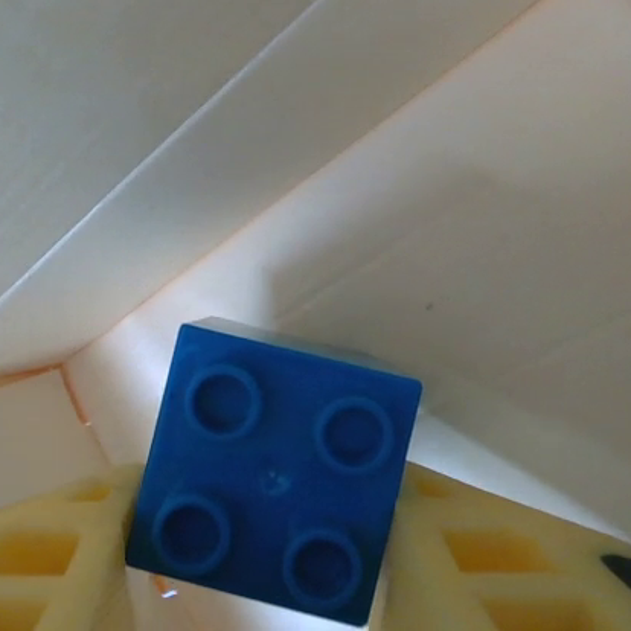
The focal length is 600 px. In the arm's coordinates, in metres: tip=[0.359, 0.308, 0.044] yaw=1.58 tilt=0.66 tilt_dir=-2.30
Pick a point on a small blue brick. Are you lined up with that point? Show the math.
Small blue brick: at (269, 493)
Going straight down, the gripper lands at: (258, 492)
Gap right in the picture ~ 0.010 m
Gap up in the picture ~ 0.007 m
Picture right, in the arm's axes = (cos(yaw), sin(yaw)) = (cos(1.58), sin(1.58)) = (-0.009, 1.000)
Picture up, in the arm's axes = (-sin(yaw), cos(yaw)) = (-1.000, -0.009)
Move = gap right * picture right + gap up * picture up = 0.010 * (-0.009, 1.000) + 0.007 * (-1.000, -0.009) = (-0.007, 0.010) m
Goal = tip + move = (0.359, 0.308) + (-0.007, 0.010) = (0.352, 0.318) m
Distance to move = sqrt((-0.007)**2 + 0.010**2) = 0.012 m
Lined up (within 0.02 m)? 0.012 < 0.02, so yes
